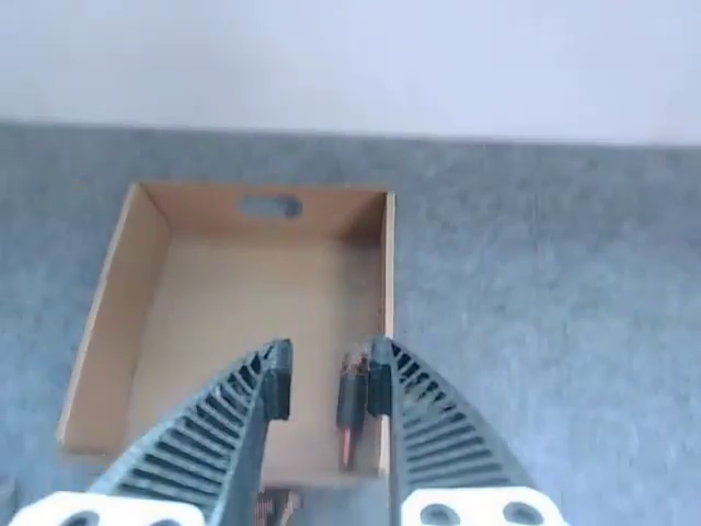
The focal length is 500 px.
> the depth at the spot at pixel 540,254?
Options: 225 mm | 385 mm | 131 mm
385 mm
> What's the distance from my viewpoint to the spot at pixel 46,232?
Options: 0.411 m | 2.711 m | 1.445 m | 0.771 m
0.411 m
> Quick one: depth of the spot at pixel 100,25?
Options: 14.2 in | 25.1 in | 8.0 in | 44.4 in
14.2 in
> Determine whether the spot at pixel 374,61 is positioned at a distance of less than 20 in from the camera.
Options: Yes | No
Yes
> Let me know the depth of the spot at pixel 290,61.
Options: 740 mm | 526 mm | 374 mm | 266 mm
374 mm
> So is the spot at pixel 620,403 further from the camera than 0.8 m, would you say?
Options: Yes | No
No
